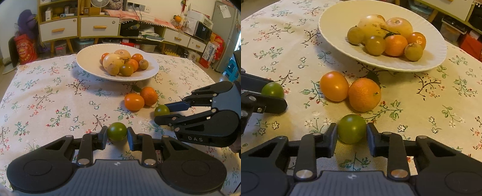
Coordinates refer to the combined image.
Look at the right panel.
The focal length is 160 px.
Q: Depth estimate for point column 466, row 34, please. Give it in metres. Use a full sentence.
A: Measured from the camera, point column 466, row 34 is 0.834 metres away.
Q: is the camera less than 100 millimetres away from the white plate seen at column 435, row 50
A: No.
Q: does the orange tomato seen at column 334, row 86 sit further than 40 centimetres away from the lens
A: No.
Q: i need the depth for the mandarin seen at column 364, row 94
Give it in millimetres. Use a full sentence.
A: Measured from the camera, the mandarin seen at column 364, row 94 is 167 millimetres away.
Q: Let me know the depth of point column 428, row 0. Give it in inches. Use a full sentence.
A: The camera is separated from point column 428, row 0 by 31.9 inches.
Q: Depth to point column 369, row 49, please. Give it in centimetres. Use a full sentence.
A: Looking through the camera, point column 369, row 49 is about 21.0 centimetres away.
